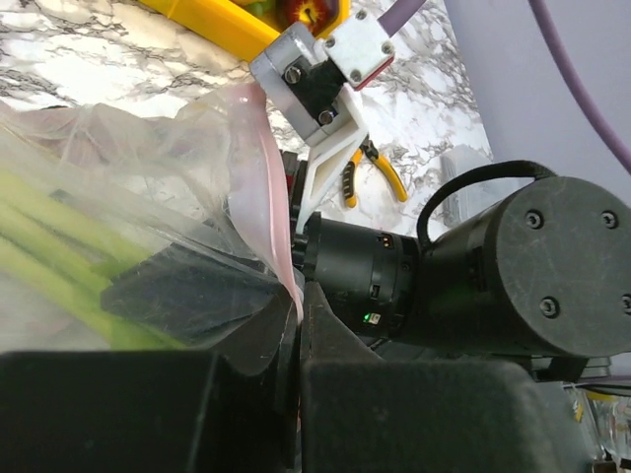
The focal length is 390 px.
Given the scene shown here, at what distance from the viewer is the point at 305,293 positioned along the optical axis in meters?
0.124

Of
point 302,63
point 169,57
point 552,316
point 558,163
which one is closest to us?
point 552,316

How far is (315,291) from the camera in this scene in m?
0.125

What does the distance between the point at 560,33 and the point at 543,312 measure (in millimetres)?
788

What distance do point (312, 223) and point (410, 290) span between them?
5.5 centimetres

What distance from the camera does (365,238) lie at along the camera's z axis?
18.4 cm

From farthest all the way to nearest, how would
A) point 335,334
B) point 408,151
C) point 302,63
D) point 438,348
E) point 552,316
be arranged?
point 408,151 > point 438,348 > point 302,63 > point 552,316 > point 335,334

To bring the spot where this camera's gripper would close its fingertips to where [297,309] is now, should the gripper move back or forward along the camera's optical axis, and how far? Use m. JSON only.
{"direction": "back", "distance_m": 0.042}

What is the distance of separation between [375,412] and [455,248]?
12.1 cm

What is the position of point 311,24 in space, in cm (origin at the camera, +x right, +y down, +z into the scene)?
(-0.8, -24.8, 43.7)

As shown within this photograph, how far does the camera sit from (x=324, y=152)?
0.149 m

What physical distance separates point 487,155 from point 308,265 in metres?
0.731

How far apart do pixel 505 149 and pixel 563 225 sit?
2.512ft

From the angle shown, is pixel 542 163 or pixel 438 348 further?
pixel 542 163

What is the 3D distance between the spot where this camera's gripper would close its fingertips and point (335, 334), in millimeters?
61

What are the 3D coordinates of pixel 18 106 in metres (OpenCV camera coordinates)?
(-0.223, -0.100, 0.283)

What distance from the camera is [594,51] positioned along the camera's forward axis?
65.9 cm

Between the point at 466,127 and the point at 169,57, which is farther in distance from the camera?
the point at 466,127

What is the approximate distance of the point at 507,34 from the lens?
2.435 ft

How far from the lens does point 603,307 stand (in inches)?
4.50

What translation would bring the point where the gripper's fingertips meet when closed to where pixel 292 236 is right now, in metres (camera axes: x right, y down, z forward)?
(-0.004, -0.021, 0.007)

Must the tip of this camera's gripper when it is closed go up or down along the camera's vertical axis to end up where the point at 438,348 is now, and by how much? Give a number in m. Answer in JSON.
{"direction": "down", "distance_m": 0.030}

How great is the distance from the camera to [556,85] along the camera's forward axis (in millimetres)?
707

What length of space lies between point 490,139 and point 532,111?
0.302ft

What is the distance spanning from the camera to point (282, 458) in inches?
3.06

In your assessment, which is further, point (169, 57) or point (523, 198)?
point (169, 57)

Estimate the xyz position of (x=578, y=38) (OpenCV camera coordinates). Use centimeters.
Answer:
(45.6, -35.5, 66.9)
